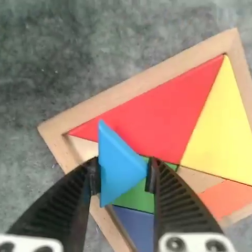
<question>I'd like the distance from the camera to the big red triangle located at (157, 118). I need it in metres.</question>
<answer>0.135 m</answer>
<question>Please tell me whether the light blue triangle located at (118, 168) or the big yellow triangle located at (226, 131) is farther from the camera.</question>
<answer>the big yellow triangle</answer>
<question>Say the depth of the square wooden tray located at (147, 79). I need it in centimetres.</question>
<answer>13.0 cm</answer>
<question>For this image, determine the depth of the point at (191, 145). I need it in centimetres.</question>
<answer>14.4 cm</answer>
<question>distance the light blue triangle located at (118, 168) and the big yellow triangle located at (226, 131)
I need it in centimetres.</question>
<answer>7.1 cm</answer>
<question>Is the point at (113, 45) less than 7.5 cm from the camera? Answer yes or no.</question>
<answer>no</answer>
